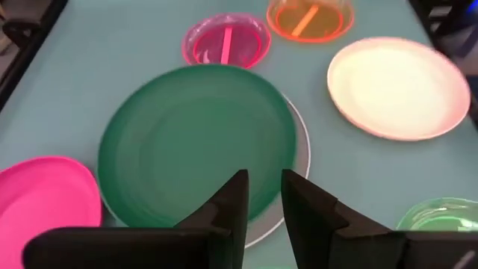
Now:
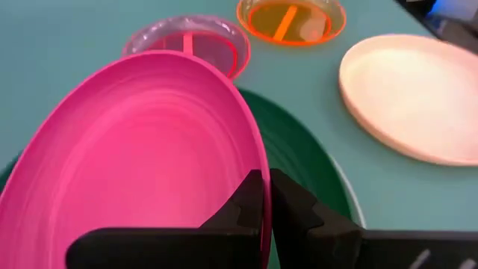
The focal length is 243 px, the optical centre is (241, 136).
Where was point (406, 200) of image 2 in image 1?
[351, 156]
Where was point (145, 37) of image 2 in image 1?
[198, 30]
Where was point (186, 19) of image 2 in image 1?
[227, 17]
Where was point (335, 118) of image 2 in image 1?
[320, 98]
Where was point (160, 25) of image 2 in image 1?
[209, 20]
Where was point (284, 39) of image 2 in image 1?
[300, 36]
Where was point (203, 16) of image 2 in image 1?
[241, 14]
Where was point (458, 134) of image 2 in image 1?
[410, 119]
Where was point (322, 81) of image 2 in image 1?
[319, 70]
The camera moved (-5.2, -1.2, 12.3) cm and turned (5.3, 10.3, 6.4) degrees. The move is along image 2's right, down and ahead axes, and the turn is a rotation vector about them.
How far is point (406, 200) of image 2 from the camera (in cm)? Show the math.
Same point in image 1: (351, 156)
Lens distortion: small
With the camera's turn undone = (351, 156) rotated by (-5.3, -10.3, -6.4) degrees = (305, 167)
Disparity in x = 305 - 406 = -101 px
Pixels from centre = 305 - 241 = 64 px
Depth = (focal length * move right - pixels from centre * move ahead) / disparity = (243 * (-5.2) - 64 * 12.3) / (-101) = (-1263.6 - 787.2) / (-101) = -2050.8 / (-101) = 20.3 cm
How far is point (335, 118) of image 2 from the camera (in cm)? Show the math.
Same point in image 1: (320, 98)
Lens distortion: small
With the camera's turn undone = (320, 98) rotated by (-5.3, -10.3, -6.4) degrees = (270, 116)
Disparity in x = 270 - 335 = -65 px
Pixels from centre = 270 - 241 = 29 px
Depth = (focal length * move right - pixels from centre * move ahead) / disparity = (243 * (-5.2) - 29 * 12.3) / (-65) = (-1263.6 - 356.7) / (-65) = -1620.3 / (-65) = 24.9 cm
